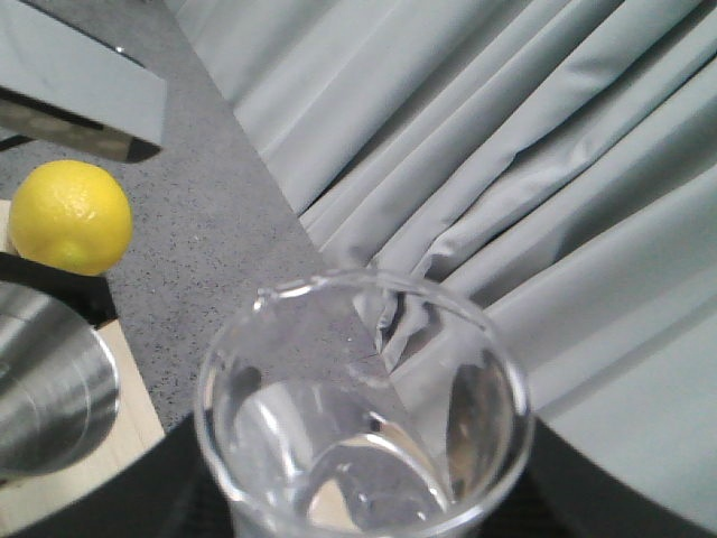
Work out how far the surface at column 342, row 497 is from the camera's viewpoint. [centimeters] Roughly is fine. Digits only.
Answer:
11
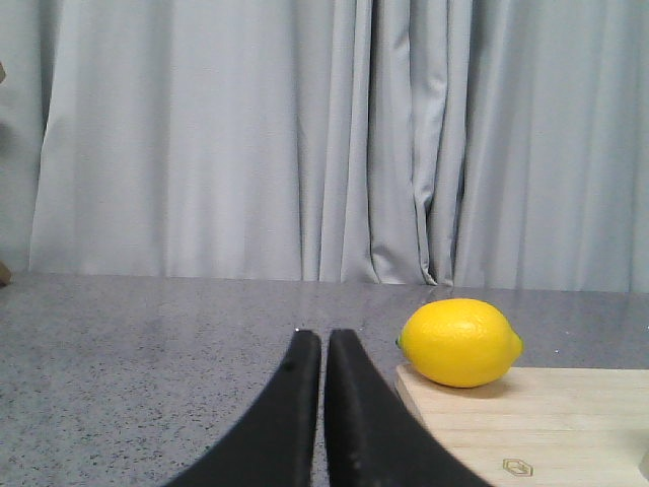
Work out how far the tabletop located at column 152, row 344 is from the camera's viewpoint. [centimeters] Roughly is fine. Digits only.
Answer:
47
